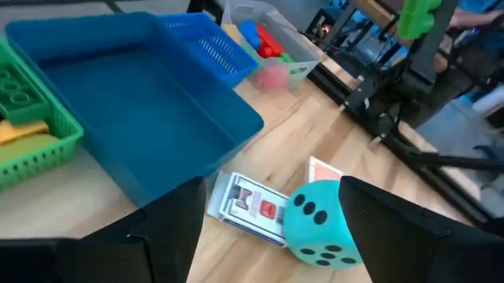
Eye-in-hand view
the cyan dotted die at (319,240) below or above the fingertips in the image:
Below
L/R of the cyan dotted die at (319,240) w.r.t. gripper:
Right
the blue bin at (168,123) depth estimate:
361 mm
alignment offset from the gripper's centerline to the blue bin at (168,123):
Left: 131 mm, down: 40 mm
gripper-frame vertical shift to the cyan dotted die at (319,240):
Down: 132 mm
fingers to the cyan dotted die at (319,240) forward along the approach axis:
121 mm
